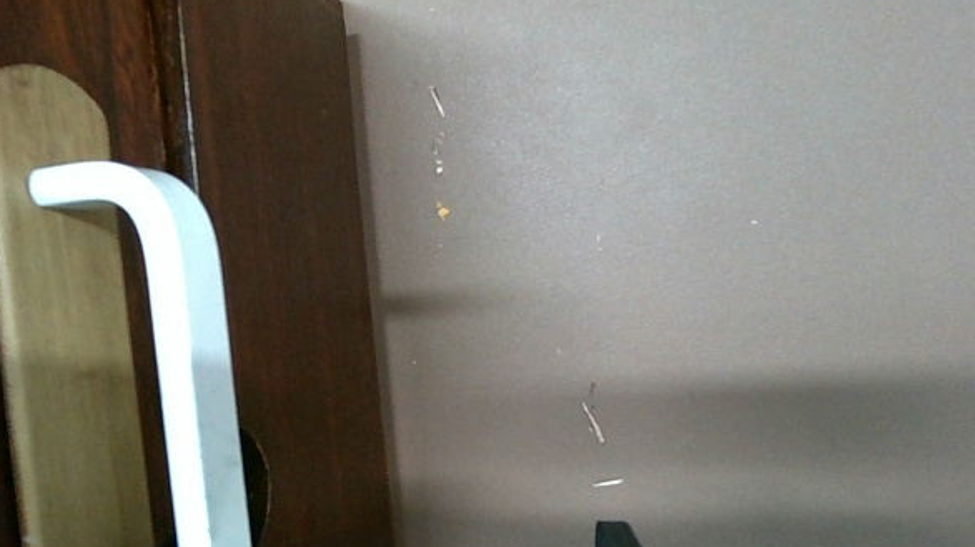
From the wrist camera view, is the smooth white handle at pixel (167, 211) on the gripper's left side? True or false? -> true
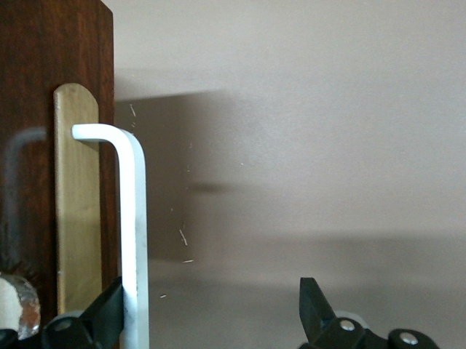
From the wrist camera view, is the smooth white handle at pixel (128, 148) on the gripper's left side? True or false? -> true
